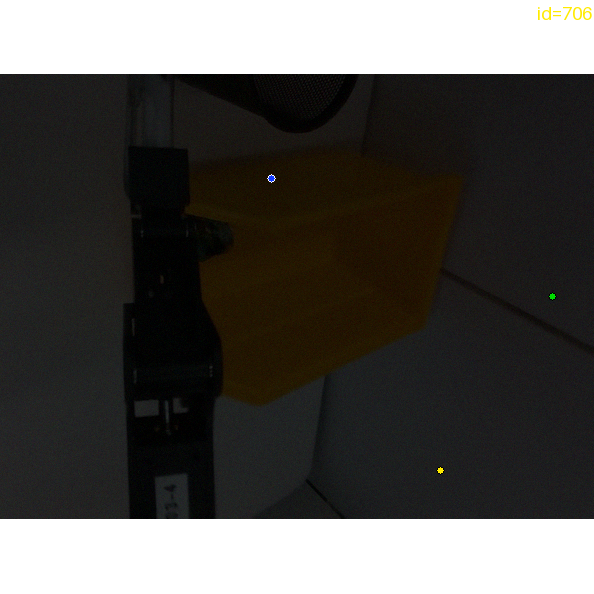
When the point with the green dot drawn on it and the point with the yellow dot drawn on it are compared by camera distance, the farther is the point with the yellow dot drawn on it.
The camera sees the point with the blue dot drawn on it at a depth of 0.402m.
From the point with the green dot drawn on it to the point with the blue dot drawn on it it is 0.220m.
